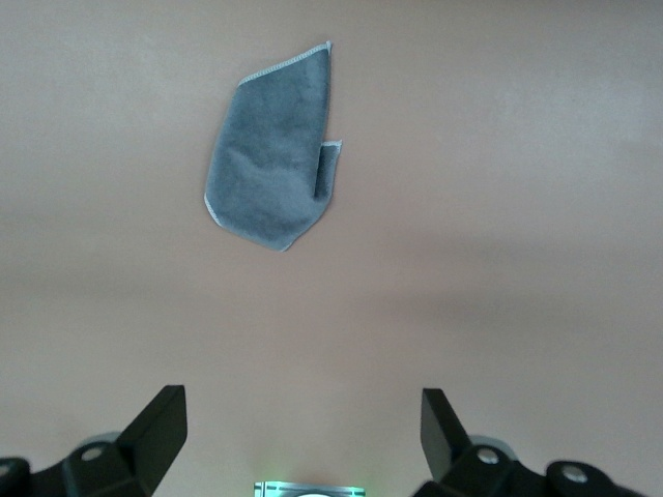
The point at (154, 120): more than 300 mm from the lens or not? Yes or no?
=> yes
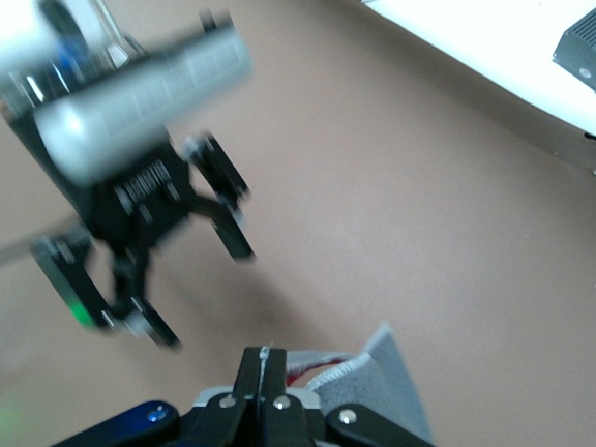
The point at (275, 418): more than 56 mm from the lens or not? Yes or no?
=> yes
